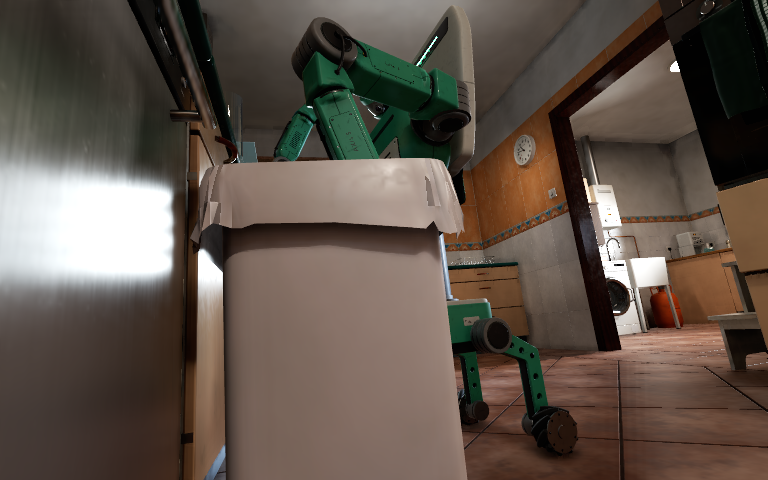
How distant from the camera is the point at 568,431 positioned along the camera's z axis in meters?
0.949

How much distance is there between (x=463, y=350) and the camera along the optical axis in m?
1.017

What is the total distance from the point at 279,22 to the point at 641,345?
390.5 cm

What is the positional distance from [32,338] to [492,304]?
12.888 feet

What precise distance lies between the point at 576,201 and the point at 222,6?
3163 mm

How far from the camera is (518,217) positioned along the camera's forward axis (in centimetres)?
402.9

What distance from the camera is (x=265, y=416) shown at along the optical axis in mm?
452

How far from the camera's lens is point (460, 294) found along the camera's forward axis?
383.3 cm

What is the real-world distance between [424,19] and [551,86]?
4.316 ft

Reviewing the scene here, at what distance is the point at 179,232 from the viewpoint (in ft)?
1.952

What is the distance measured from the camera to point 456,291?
383.1 centimetres

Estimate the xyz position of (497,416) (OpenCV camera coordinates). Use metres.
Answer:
(0.404, 0.628, 1.360)

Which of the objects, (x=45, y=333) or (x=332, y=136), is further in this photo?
(x=332, y=136)

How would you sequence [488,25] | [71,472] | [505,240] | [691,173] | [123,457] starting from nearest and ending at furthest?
1. [71,472]
2. [123,457]
3. [488,25]
4. [505,240]
5. [691,173]

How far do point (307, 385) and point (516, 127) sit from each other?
407.4 cm

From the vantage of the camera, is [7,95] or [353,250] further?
[353,250]

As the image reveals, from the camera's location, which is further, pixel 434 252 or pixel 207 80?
pixel 207 80

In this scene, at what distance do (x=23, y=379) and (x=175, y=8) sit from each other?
0.355 meters

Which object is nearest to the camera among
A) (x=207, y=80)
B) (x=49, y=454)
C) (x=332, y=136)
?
(x=49, y=454)

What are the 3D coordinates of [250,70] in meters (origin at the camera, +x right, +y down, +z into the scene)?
(-1.214, -1.542, 3.474)

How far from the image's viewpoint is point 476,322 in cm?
101.4

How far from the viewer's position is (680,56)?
4.033ft

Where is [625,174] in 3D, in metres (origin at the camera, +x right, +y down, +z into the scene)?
(3.569, -0.968, 5.644)
